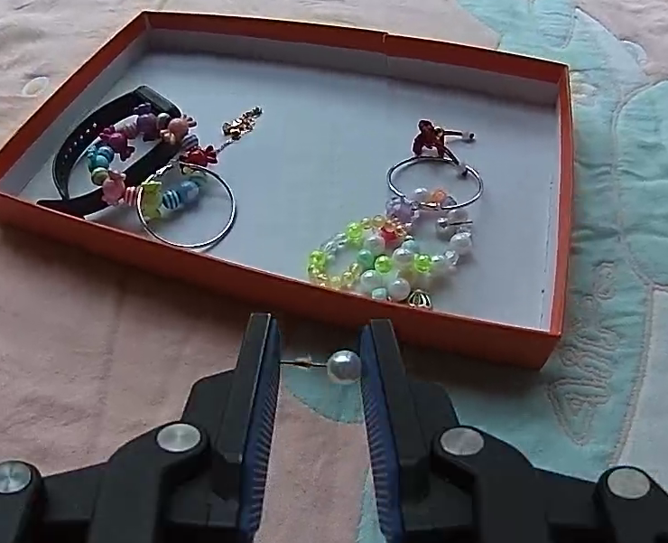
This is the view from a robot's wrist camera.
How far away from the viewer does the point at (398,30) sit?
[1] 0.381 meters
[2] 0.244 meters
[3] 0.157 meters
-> 1
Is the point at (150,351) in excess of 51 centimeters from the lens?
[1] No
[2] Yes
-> 1
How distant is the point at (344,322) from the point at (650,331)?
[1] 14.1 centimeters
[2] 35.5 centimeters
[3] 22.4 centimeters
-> 1
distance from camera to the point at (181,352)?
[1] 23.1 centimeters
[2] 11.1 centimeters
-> 1
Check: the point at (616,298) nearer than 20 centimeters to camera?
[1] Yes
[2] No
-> 2
